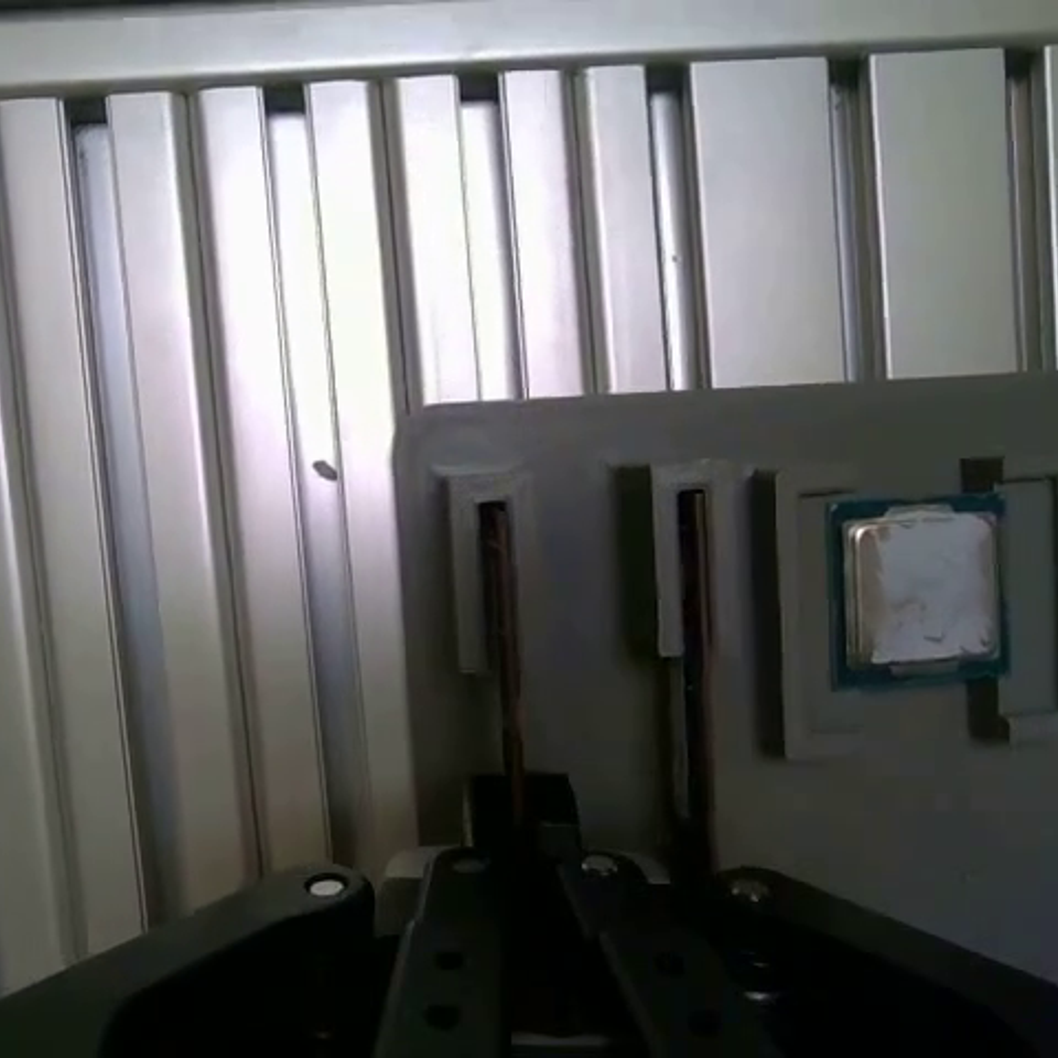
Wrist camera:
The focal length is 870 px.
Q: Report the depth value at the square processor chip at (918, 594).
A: Maybe 0.168 m.
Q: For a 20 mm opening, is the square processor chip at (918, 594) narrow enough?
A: no
